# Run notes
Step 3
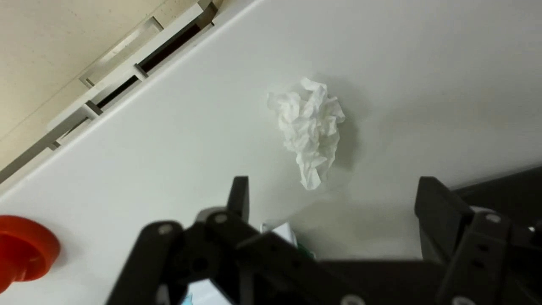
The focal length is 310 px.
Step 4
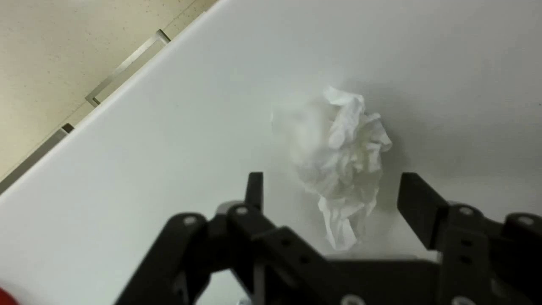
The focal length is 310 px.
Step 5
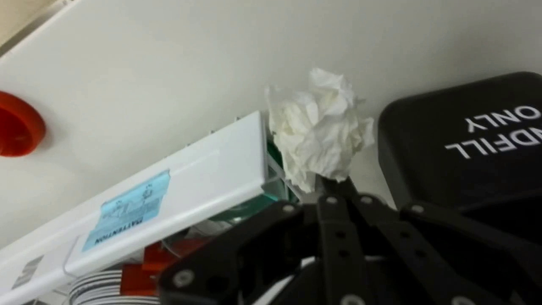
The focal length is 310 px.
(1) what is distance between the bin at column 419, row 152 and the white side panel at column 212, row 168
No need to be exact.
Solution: ~17 centimeters.
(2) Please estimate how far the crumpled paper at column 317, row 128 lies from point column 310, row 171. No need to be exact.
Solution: ~2 centimeters.
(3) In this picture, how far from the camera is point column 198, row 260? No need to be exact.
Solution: ~9 centimeters.
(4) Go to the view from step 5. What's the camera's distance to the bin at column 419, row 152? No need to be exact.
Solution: ~25 centimeters.
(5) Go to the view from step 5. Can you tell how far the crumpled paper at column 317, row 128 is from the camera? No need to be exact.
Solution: ~15 centimeters.
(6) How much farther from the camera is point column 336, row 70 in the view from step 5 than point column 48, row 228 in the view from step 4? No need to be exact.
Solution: 12 centimeters.
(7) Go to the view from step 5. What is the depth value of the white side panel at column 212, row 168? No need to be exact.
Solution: ~26 centimeters.
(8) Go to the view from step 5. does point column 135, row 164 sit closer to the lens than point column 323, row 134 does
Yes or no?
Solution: No.
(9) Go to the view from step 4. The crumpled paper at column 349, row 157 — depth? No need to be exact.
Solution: ~16 centimeters.
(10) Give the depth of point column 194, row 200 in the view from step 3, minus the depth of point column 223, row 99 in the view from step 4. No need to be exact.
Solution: 14 centimeters.
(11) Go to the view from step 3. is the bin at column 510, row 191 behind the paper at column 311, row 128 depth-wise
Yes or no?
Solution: Yes.
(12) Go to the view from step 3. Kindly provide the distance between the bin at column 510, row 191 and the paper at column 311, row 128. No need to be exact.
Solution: ~20 centimeters.
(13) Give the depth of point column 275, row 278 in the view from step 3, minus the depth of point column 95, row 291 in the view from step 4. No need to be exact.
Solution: -16 centimeters.
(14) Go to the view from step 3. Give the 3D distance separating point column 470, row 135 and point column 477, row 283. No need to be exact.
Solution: ~24 centimeters.
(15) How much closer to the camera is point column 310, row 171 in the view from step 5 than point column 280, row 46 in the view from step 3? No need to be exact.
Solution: 7 centimeters.
